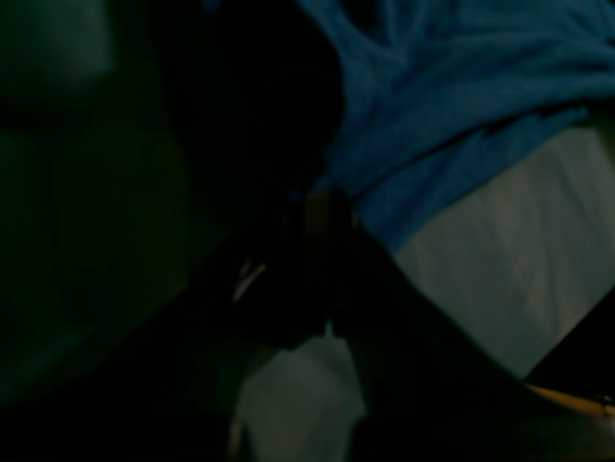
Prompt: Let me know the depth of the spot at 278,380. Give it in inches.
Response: 5.2 in

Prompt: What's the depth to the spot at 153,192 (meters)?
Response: 0.103 m

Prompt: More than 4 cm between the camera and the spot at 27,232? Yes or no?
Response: yes

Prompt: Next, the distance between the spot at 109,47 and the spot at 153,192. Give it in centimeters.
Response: 4.2 cm

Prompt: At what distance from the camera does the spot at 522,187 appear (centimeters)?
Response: 23.1 cm

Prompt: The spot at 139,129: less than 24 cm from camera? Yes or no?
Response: yes

